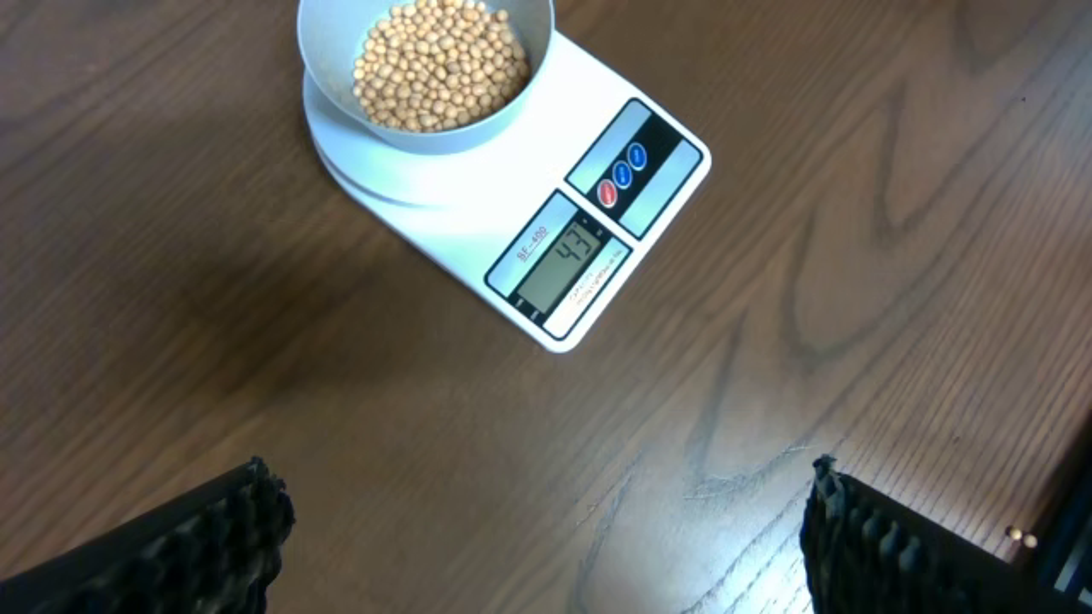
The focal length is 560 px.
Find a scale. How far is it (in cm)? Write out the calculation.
Position in the image: (536, 212)
Endpoints: (415, 245), (570, 43)
Size in the image = √((570 − 415)² + (245 − 43)²) = 255 px
True size ≈ 15.0 cm
Distance from the camera = focal length × true size ÷ size in the image = 560 × 15.0 ÷ 255 = 32.9 cm
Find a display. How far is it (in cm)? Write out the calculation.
Position in the image: (574, 248)
Endpoints: (531, 302), (587, 232)
Size in the image = √((587 − 531)² + (302 − 232)²) = 90 px
True size ≈ 5.1 cm
Distance from the camera = focal length × true size ÷ size in the image = 560 × 5.1 ÷ 90 = 31.7 cm
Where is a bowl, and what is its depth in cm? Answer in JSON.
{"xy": [343, 33], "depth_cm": 28.4}
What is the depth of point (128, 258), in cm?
31.4
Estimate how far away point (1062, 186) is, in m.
0.35
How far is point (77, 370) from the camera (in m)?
0.30
